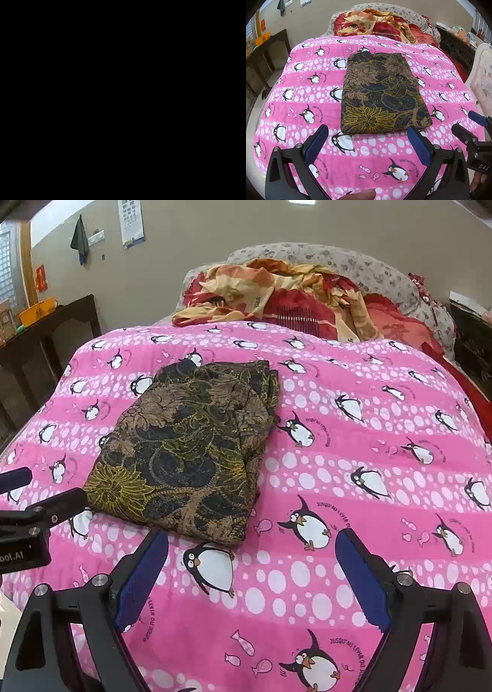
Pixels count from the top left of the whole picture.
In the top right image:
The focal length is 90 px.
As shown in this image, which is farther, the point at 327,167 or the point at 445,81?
the point at 445,81

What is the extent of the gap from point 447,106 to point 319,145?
1.221ft

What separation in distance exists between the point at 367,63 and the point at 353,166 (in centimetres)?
30.0

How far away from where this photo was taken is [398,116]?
0.198 metres

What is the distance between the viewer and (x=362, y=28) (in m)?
0.580

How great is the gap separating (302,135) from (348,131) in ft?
0.407

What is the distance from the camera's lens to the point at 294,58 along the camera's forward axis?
0.311 m

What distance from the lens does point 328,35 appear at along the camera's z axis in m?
0.743

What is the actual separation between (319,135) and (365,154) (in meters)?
0.127

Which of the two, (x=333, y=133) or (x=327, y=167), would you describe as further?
(x=333, y=133)

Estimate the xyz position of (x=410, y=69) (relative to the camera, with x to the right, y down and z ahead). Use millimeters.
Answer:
(155, -115, 313)

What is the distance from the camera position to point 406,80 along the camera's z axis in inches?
10.06

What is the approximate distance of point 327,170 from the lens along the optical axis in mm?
144

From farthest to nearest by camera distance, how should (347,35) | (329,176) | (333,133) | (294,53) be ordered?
(347,35)
(294,53)
(333,133)
(329,176)

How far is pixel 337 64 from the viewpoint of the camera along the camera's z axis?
328 millimetres

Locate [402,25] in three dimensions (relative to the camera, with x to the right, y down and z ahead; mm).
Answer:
(317, -705, 636)

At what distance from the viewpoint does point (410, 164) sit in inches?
6.14
